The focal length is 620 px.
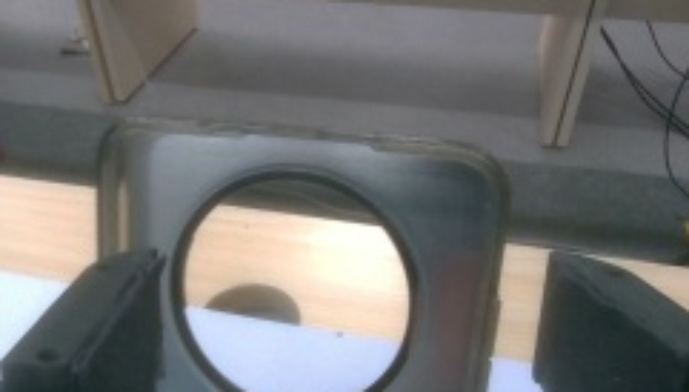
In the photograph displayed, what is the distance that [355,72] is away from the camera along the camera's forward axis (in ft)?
6.559

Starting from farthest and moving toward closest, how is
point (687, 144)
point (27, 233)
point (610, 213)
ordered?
point (687, 144), point (610, 213), point (27, 233)

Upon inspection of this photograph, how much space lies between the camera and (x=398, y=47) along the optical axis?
215.8cm

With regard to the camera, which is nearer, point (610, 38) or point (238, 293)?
point (238, 293)

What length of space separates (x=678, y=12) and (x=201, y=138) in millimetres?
1521

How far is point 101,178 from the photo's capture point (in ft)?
0.408

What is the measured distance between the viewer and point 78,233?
352 mm

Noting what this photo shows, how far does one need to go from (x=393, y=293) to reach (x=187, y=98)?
1.652 metres

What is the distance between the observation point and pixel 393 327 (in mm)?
284

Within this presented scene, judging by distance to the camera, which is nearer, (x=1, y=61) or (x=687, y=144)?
(x=687, y=144)

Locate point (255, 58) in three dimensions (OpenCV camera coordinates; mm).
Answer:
(-296, -447, 2065)

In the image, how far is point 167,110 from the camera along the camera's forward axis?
178.2 cm

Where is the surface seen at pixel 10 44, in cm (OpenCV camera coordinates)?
(-117.1, -53.1, 212.2)

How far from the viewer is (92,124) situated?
5.627 ft

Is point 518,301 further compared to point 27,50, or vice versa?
point 27,50

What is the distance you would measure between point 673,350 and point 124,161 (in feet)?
0.329

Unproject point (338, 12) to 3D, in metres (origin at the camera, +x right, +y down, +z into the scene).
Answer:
(-0.028, -0.674, 2.373)

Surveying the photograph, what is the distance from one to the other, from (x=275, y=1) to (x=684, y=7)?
1.475 m

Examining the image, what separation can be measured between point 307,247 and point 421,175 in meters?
0.219

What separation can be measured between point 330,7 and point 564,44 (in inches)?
43.37

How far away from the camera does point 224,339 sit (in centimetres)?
26.7

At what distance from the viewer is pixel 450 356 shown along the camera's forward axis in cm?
12.5

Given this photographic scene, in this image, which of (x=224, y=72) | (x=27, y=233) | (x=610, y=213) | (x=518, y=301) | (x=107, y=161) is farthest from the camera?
(x=224, y=72)
